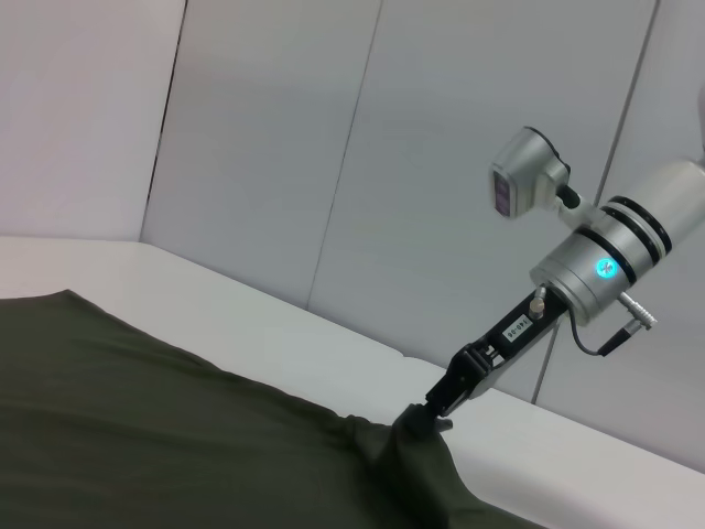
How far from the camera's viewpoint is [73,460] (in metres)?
0.467

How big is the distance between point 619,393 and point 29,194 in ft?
2.902

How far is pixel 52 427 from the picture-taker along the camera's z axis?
0.504m

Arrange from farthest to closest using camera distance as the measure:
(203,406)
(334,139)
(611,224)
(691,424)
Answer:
(334,139) → (691,424) → (203,406) → (611,224)

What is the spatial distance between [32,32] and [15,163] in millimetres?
190

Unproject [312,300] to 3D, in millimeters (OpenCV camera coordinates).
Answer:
(-52, 50, 1061)

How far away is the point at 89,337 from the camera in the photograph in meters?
0.697

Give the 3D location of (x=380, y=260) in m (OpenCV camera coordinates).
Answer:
(0.053, -0.013, 0.995)

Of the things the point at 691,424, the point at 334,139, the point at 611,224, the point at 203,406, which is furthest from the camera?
the point at 334,139

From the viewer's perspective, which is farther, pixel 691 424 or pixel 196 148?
pixel 196 148

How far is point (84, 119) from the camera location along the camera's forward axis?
3.513ft

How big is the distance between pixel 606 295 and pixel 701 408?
1.328 feet

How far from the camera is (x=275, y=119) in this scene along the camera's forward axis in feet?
3.552

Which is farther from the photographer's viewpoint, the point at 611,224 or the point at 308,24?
the point at 308,24

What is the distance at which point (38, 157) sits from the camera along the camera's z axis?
3.375 ft

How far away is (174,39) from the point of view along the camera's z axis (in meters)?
1.159

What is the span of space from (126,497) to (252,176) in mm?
734

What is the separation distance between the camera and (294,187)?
106.9 cm

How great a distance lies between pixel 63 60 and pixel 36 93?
0.065 metres

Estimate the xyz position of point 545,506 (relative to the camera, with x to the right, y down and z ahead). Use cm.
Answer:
(17.3, 20.5, 58.5)

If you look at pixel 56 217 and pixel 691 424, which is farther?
pixel 56 217

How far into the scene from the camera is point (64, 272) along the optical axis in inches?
36.15

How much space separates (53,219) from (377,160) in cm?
52.7
